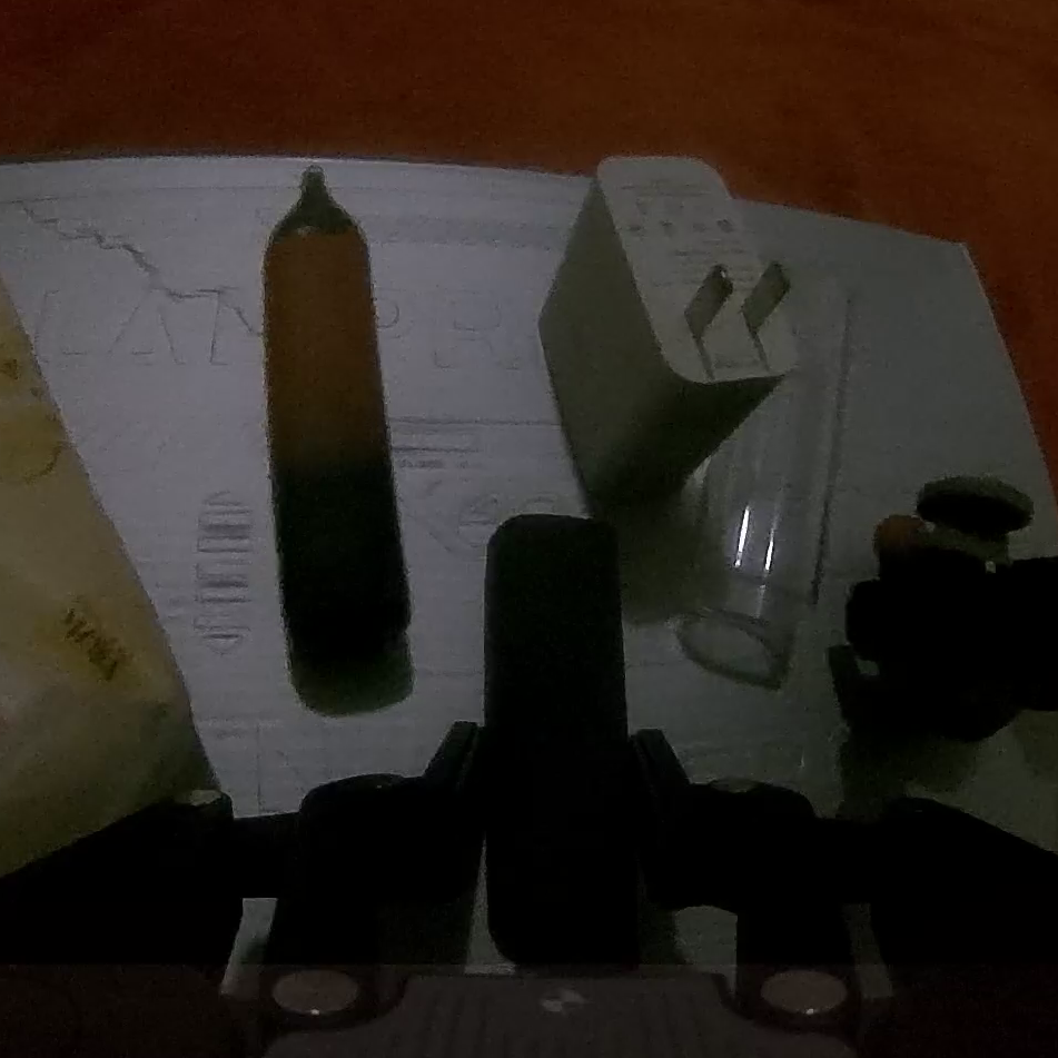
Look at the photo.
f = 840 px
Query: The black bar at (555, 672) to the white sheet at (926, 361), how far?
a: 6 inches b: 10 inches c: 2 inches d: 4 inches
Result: a
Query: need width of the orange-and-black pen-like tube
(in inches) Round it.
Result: 1 inch
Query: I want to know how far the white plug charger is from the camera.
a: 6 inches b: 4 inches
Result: a
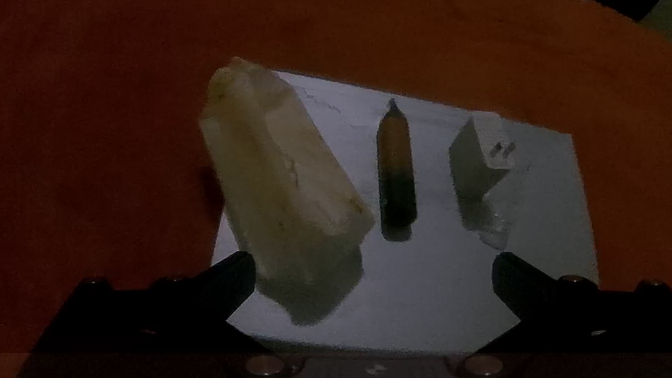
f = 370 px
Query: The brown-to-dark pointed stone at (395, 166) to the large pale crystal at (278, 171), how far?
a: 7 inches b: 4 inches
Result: b
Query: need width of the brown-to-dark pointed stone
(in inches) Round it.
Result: 1 inch
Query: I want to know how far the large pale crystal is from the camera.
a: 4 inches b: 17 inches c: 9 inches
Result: c
